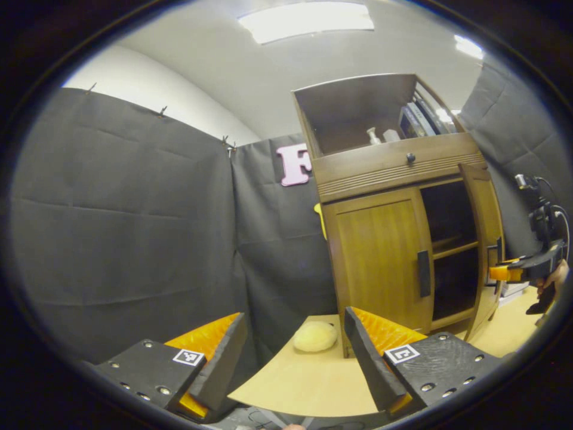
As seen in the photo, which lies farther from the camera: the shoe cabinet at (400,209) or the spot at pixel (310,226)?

The spot at pixel (310,226)

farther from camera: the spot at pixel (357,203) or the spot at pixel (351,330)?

The spot at pixel (357,203)

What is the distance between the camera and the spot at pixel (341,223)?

Approx. 317 mm

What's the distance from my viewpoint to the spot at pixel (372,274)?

Approx. 283 mm

